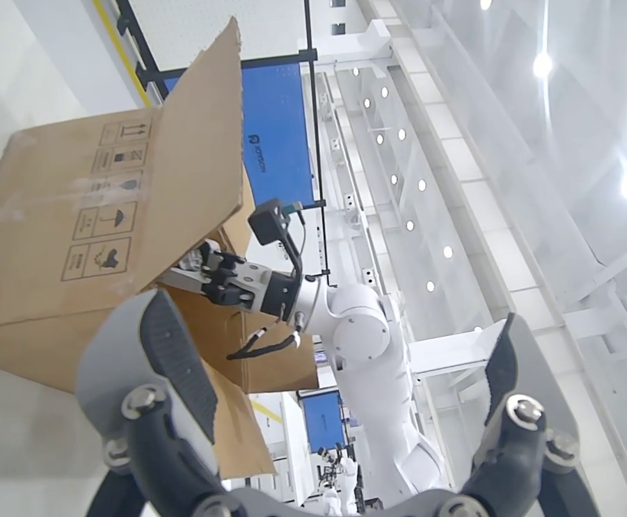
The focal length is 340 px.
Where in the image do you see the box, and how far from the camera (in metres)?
(60, 209), 0.295 metres

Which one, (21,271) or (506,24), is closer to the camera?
(21,271)

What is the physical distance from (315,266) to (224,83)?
4.085 metres

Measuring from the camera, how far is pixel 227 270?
1.368 ft

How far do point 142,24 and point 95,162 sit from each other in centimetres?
232.0

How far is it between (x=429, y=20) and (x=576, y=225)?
468.8 centimetres

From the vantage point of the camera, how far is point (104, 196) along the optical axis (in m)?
0.298

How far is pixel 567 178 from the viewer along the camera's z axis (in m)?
4.277

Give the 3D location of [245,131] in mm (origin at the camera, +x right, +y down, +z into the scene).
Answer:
(-527, -987, 2753)

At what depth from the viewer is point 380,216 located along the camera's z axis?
7391 mm

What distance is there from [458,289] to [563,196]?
7.233 ft

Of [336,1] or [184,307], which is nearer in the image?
[184,307]

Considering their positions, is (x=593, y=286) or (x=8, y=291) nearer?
(x=8, y=291)

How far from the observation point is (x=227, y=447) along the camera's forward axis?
278 millimetres

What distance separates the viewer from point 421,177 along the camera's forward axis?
6.626 m

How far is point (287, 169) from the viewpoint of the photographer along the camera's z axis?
10.117ft

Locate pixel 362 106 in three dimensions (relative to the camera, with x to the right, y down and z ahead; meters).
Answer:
(1.142, -3.543, 8.092)

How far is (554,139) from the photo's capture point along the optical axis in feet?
14.426
